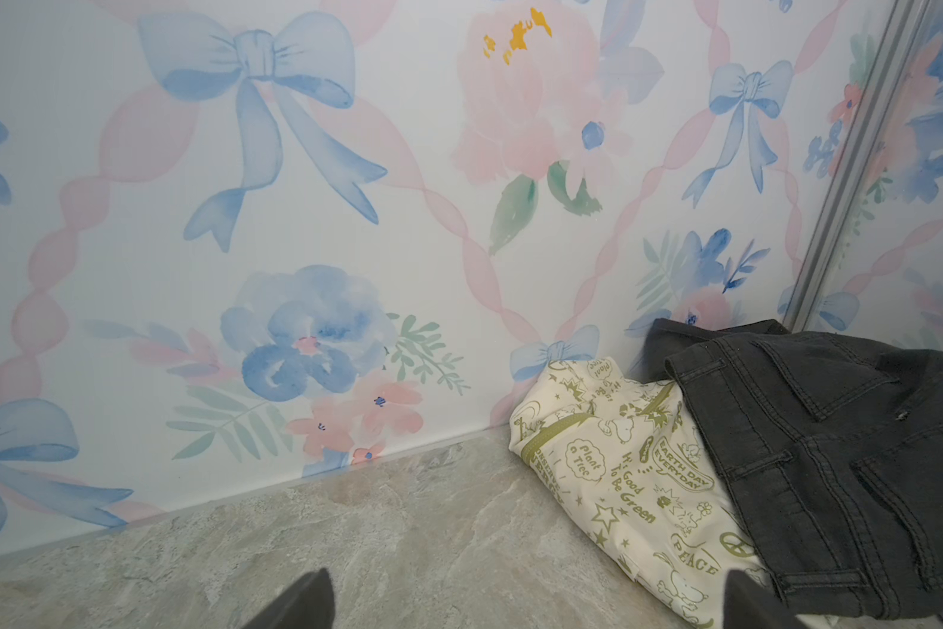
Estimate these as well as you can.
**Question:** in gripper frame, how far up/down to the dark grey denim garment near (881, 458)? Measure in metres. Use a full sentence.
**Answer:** In the tool frame, the vertical correction needed to align with the dark grey denim garment near (881, 458) is 0.157 metres down.

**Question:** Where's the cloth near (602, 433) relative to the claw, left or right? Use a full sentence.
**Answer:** The side of the gripper that the cloth near (602, 433) is on is the right.

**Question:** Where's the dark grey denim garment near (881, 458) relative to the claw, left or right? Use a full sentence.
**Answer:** With respect to the fingers, the dark grey denim garment is located on the right.

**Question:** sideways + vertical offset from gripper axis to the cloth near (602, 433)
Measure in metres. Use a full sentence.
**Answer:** The in-plane displacement from the gripper axis to the cloth near (602, 433) amounts to 0.088 metres right and 0.167 metres down.

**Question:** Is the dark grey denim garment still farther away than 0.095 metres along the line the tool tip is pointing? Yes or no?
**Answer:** yes

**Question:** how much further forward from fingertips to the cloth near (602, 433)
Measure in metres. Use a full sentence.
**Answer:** Moving straight along its axis, the tool tip reaches the level of the cloth near (602, 433) after 0.287 metres.

